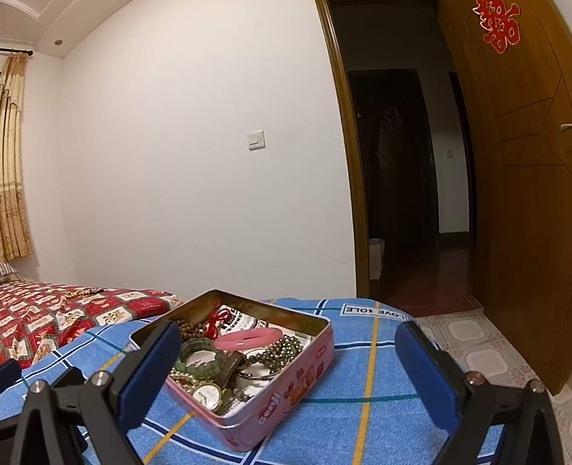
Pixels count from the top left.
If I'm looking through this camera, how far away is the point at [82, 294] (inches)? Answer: 22.6in
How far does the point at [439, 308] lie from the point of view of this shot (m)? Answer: 1.336m
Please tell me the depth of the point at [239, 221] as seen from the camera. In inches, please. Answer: 53.5in
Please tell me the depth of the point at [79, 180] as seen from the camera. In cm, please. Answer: 153.4cm
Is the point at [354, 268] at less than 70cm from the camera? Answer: No
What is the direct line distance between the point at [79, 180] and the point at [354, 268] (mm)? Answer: 2079mm
